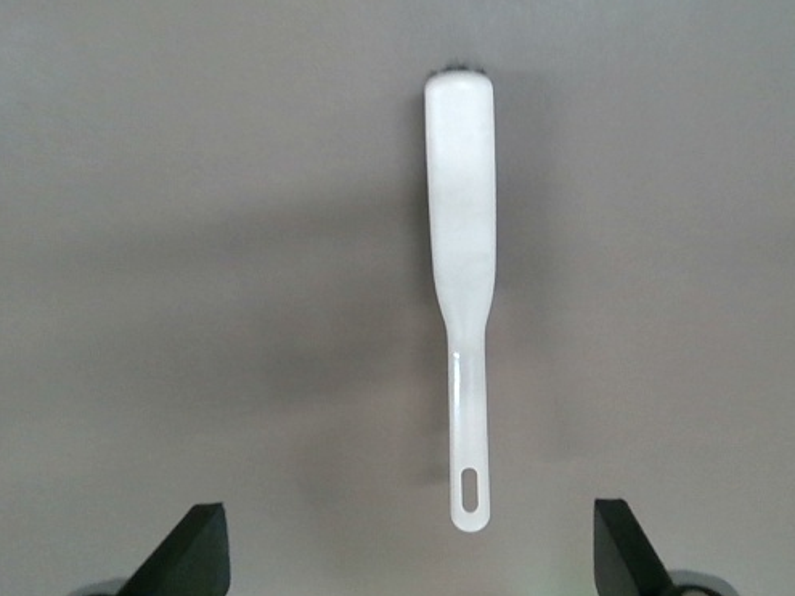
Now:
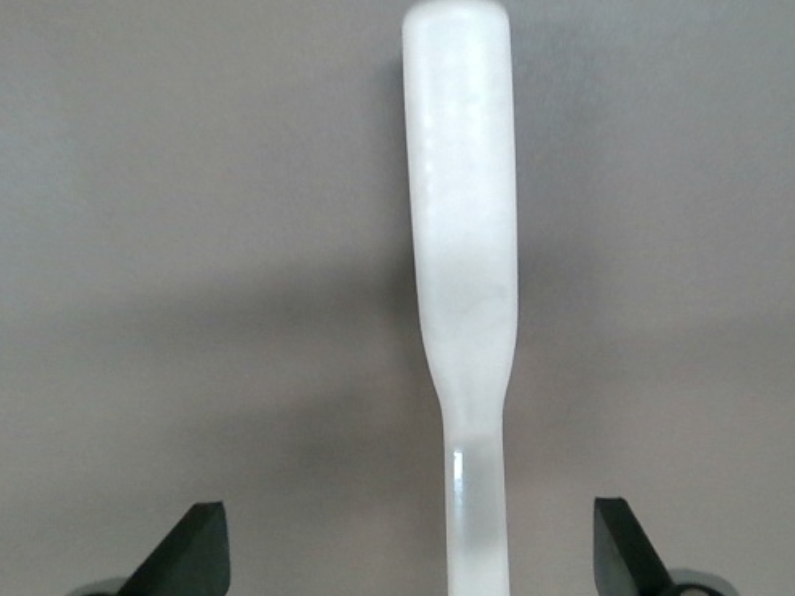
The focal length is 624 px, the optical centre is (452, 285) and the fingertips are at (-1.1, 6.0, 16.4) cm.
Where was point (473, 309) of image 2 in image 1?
[467, 267]
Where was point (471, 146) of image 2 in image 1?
[468, 169]
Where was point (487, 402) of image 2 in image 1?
[475, 325]
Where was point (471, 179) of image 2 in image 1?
[467, 187]
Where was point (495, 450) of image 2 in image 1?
[480, 354]
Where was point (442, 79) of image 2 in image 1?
[450, 125]
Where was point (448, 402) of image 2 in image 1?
[451, 324]
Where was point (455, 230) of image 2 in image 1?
[456, 218]
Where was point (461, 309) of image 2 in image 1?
[459, 266]
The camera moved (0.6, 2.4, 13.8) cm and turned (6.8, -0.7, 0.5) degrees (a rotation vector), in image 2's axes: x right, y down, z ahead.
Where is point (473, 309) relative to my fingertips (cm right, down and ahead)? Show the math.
Match in image 1: (467, 267)
Lens distortion: small
Without the rotation = (467, 267) rotated by (-6.8, 0.7, -0.5) degrees = (475, 341)
Shift in y = 341 - 309 = 32 px
Pixels from centre = 341 - 285 = 56 px
Depth = (focal length * move down - pixels from centre * move ahead) / shift = (624 * 2.4 - 56 * 13.8) / 32 = (1497.6 - 772.8) / 32 = 724.8 / 32 = 22.6 cm
Right of the camera = (x - centre x) * depth / focal length = (473 - 452) * 22.6 / 624 = 0.8 cm
Down from the camera = (y - centre y) * depth / focal length = (309 - 285) * 22.6 / 624 = 0.9 cm
From the fingertips = (right, down, depth) - fingertips = (0.8, 0.9, 22.6) - (-1.1, 6.0, 16.4) = (1.9, -5.1, 6.2) cm
Between the fingers? no
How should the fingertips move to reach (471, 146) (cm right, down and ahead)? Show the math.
Match in image 1: (468, 169)
Lens distortion: small
Without the rotation = (468, 169) rotated by (-6.8, 0.7, -0.5) degrees = (475, 244)
Shift in y = 244 - 146 = 98 px
Pixels from centre = 244 - 285 = -41 px
Depth = (focal length * move down - pixels from centre * move ahead) / shift = (624 * 2.4 - (-41) * 13.8) / 98 = (1497.6 - (-565.8)) / 98 = 2063.4 / 98 = 21.1 cm
Right of the camera = (x - centre x) * depth / focal length = (471 - 452) * 21.1 / 624 = 0.6 cm
Down from the camera = (y - centre y) * depth / focal length = (146 - 285) * 21.1 / 624 = -4.7 cm
From the fingertips = (right, down, depth) - fingertips = (0.6, -4.7, 21.1) - (-1.1, 6.0, 16.4) = (1.7, -10.7, 4.7) cm
Between the fingers? no
